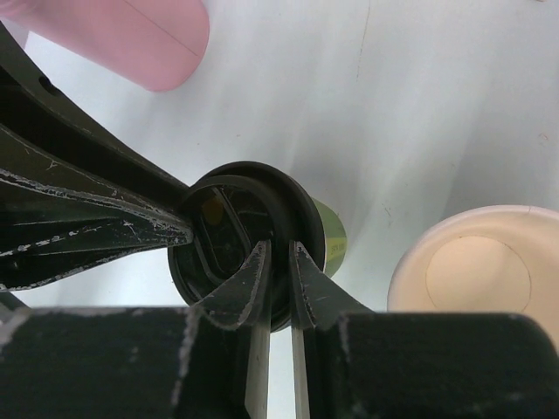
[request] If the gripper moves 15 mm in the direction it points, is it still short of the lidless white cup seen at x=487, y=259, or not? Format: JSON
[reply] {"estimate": true}
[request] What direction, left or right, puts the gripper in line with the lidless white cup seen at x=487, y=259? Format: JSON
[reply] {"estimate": "right"}
